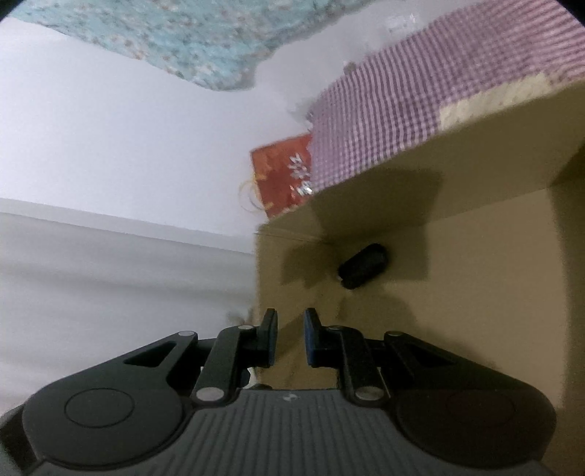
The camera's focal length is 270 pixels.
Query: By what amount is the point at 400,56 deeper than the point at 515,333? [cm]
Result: around 10.8cm
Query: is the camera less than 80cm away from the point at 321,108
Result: yes
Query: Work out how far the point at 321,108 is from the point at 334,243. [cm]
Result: around 22.2cm
